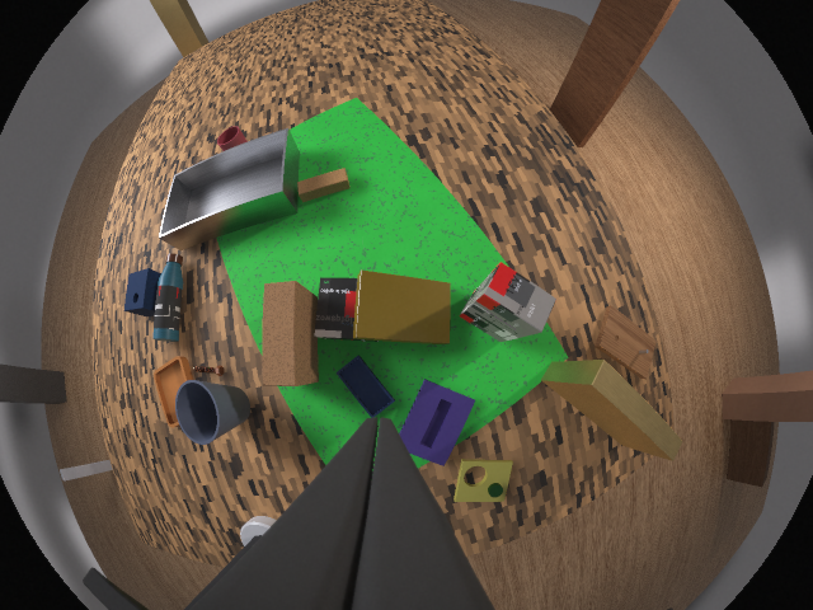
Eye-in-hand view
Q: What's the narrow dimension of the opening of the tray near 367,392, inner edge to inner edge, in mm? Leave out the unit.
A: 28
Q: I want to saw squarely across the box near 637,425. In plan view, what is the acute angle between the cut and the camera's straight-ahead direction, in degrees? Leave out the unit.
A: 38
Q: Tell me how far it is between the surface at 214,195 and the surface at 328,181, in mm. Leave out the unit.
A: 225
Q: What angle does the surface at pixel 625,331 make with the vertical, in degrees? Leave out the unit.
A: 90
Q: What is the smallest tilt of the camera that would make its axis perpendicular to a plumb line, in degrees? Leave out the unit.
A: 78
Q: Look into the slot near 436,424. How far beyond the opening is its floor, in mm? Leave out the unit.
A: 8
